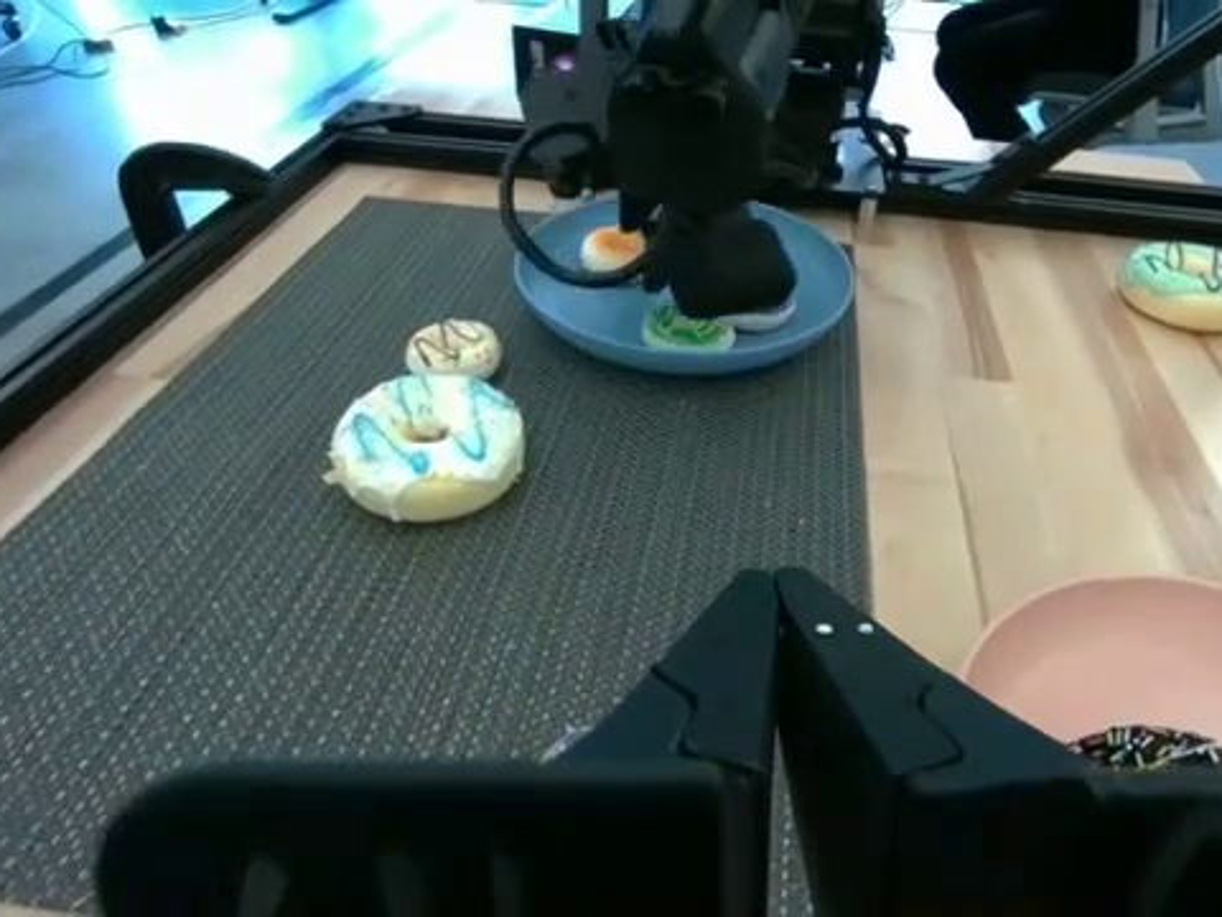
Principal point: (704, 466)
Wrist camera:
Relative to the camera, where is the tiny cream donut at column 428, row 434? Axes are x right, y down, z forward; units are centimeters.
(-12.3, -1.5, 36.9)
